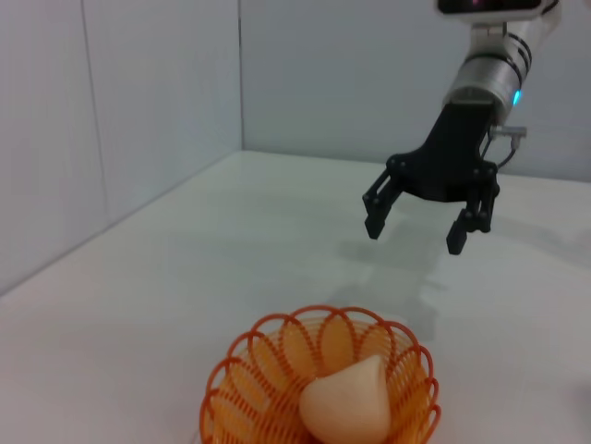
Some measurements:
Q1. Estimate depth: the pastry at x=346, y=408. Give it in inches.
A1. 13.5 inches

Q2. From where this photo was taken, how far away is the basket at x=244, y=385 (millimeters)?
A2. 364 millimeters

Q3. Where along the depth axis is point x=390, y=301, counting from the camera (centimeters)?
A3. 52.9 centimeters

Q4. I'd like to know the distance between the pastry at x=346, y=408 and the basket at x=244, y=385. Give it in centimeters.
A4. 6.8 centimeters

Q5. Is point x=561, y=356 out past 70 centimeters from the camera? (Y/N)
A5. N

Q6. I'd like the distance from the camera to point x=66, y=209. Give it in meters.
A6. 0.589 meters

